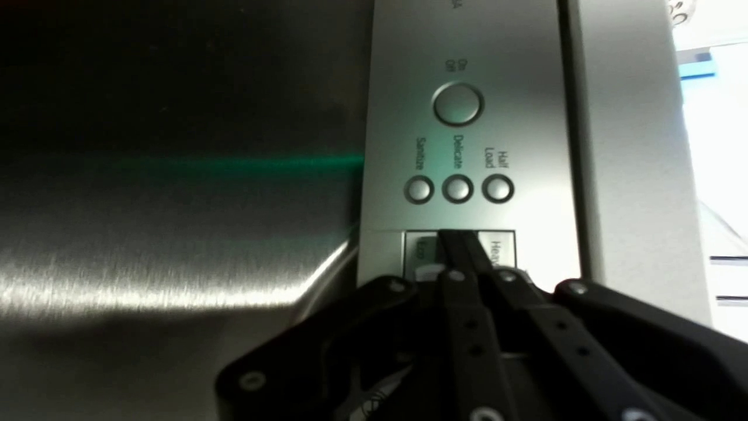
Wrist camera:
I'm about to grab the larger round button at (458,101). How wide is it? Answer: About 2.1 centimetres
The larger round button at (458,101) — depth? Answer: About 19.7 centimetres
